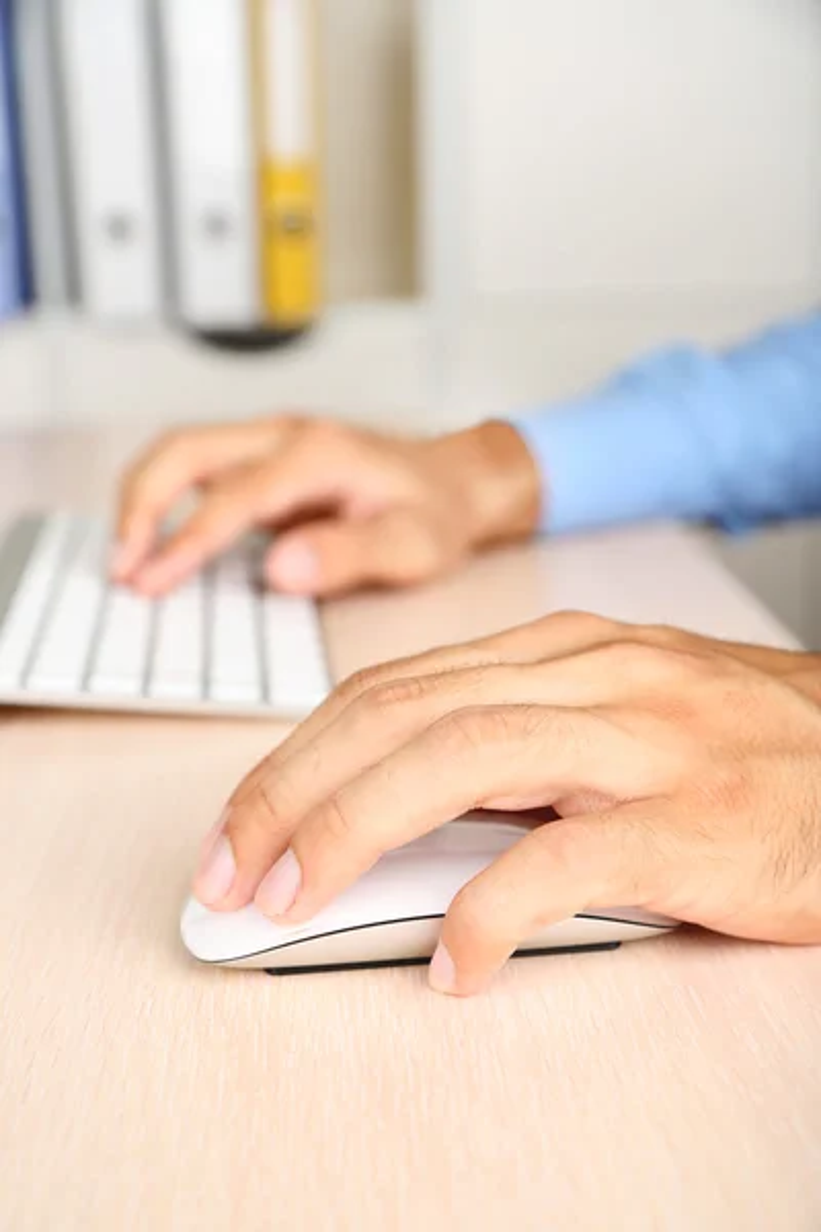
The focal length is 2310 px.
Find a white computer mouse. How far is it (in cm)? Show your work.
Location: (399, 912)
Edge pixels: (185, 937), (674, 920)
Apparent size = sqrt((674 - 185)^2 + (937 - 920)^2) = 489 px
Real size: about 11.0 cm
Depth = focal length * real size / apparent size = 2310 * 11.0 / 489 = 52.0 cm
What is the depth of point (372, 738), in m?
0.529
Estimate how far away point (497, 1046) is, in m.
0.498
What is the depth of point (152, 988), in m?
0.515
